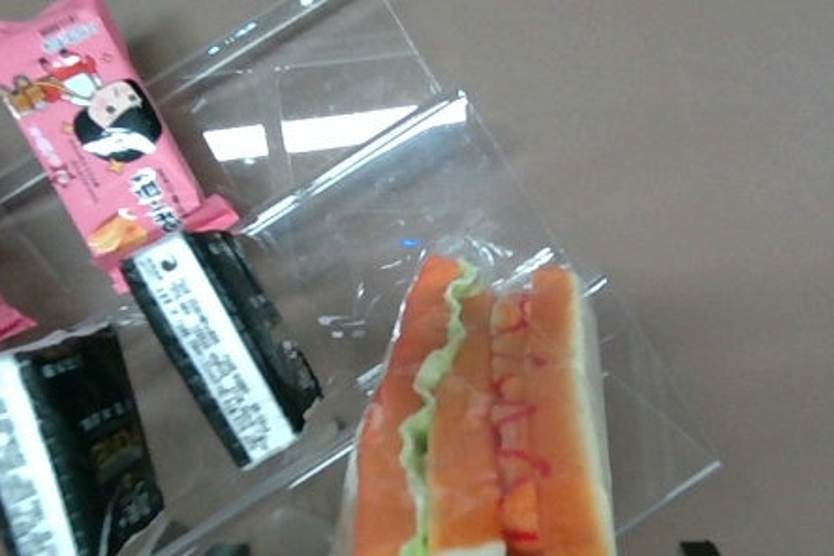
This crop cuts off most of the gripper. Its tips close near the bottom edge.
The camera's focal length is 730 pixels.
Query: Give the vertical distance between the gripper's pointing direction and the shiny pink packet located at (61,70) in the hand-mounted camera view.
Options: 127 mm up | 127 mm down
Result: 127 mm up
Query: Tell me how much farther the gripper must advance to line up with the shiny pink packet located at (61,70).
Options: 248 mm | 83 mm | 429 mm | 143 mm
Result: 143 mm
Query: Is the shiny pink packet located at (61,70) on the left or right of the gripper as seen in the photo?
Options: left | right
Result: left
